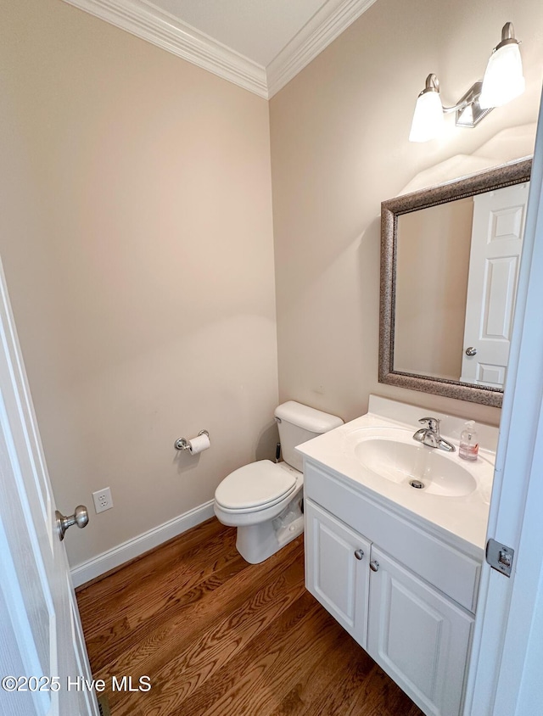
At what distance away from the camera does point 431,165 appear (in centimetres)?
116

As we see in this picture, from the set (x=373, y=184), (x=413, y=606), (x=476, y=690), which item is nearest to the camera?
(x=476, y=690)

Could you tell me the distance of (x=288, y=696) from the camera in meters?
1.07

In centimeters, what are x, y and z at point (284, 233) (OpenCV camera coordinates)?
(8, -78, 186)

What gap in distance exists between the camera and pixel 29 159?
3.83 feet

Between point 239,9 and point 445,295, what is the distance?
155cm

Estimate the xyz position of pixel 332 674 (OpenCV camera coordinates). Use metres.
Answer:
(0.23, 1.19, 1.12)

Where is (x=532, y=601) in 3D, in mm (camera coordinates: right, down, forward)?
(429, 400, 491)

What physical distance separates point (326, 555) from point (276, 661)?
45 cm

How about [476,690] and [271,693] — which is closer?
[476,690]

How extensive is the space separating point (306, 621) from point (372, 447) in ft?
2.69

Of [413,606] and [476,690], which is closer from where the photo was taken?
[476,690]

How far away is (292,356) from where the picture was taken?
6.48ft

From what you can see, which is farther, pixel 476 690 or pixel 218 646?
pixel 218 646

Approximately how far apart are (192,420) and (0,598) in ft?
5.03

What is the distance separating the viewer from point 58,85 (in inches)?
47.1

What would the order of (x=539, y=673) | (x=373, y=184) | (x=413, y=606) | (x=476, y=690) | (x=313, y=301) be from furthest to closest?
(x=313, y=301) → (x=373, y=184) → (x=413, y=606) → (x=476, y=690) → (x=539, y=673)

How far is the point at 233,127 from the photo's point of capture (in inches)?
66.5

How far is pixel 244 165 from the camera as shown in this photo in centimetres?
176

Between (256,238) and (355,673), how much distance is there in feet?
6.94

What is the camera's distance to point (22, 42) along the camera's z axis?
1119mm

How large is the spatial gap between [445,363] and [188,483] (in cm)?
154

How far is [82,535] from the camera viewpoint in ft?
4.90
